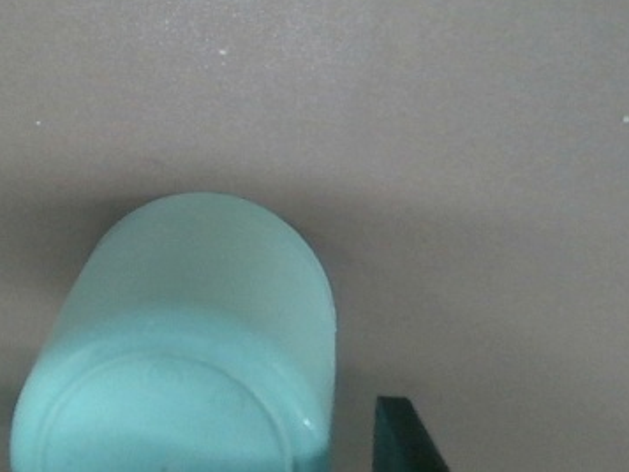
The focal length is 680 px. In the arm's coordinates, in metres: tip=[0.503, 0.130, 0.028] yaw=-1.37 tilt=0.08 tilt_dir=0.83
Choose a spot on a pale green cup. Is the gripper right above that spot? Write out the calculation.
Pale green cup: at (180, 430)
Spot straight below the gripper: (181, 414)
Error right in the picture ≈ 0.006 m
Error up in the picture ≈ 0.021 m, ignoring height (the point only appears below the landing spot because of the viewpoint)
Picture right, in the arm's axes = (cos(yaw), sin(yaw)) = (cos(-1.37), sin(-1.37)) = (0.199, -0.980)
Picture up, in the arm's axes = (-sin(yaw), cos(yaw)) = (0.980, 0.199)
Move = error right · picture right + error up · picture up = 0.006 · (0.199, -0.980) + 0.021 · (0.980, 0.199) = (0.022, -0.002) m
New position = tip + move = (0.503, 0.130) + (0.022, -0.002) = (0.525, 0.128) m
Length of the move = √(0.022² + (-0.002)²) = 0.022 m
Lined up (within 0.02 m)? 0.022 ≥ 0.02, so no
